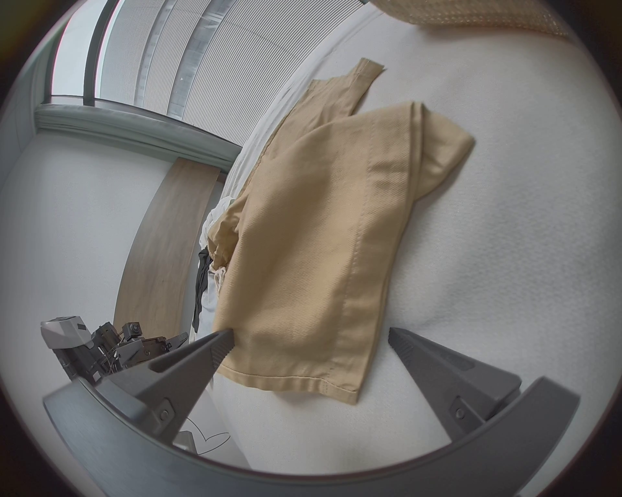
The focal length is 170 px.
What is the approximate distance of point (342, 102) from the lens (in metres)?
0.129

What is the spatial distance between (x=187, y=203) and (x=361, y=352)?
1335 mm

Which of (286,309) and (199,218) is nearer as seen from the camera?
(286,309)

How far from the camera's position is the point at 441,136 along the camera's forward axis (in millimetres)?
61

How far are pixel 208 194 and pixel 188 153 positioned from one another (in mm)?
398

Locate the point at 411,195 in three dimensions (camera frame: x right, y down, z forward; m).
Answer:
(0.047, -0.025, 0.069)

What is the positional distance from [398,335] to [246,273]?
8.0cm

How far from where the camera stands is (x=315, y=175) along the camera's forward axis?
3.42 inches

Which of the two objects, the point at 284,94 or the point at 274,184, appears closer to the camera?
the point at 274,184

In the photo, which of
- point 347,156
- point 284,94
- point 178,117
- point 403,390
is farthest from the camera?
point 178,117

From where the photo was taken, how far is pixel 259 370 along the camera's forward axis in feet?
0.282

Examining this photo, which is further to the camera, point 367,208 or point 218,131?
point 218,131

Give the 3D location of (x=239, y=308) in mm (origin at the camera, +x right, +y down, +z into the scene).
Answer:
(-40, 34, 87)

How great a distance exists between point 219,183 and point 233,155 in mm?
274

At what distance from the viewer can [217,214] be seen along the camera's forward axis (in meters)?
0.533

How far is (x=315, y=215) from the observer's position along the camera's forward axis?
9.3cm

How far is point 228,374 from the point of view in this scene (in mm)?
88

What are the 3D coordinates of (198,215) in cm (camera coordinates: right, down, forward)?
(-77.7, -23.4, 101.6)

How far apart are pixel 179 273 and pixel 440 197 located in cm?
113.9

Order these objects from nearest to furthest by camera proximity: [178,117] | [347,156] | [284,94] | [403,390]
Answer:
[403,390] < [347,156] < [284,94] < [178,117]

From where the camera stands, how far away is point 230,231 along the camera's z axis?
0.804 feet

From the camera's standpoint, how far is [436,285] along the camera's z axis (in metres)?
0.058

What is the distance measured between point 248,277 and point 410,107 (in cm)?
13.4
